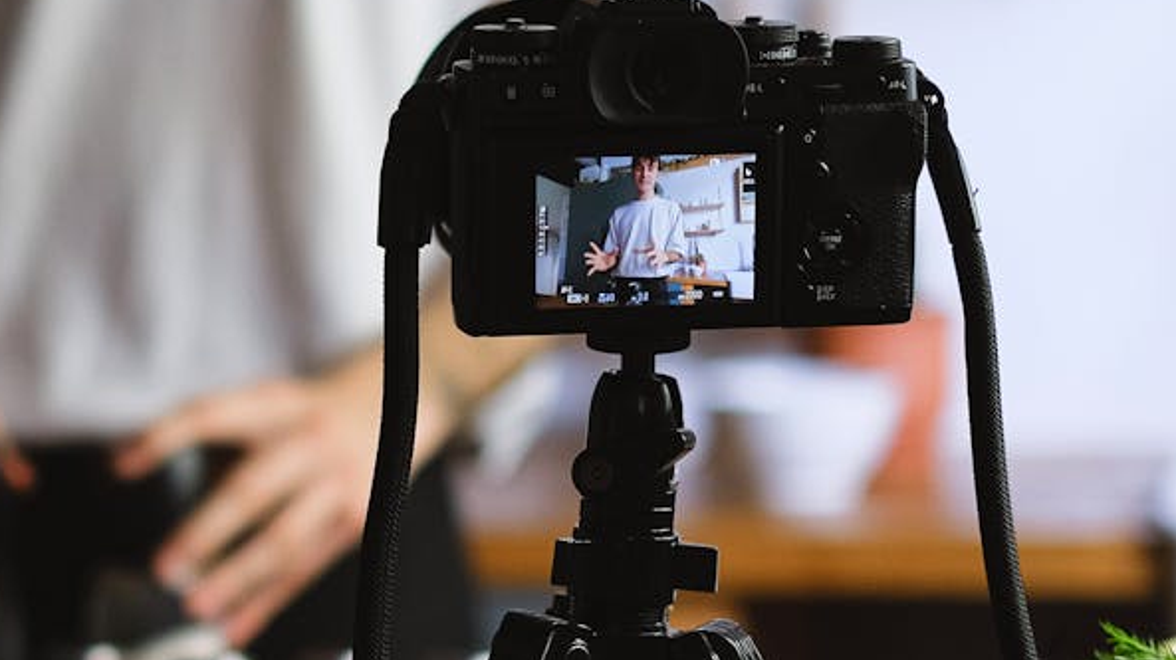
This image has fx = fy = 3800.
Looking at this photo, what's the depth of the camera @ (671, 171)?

104.5 centimeters or so.

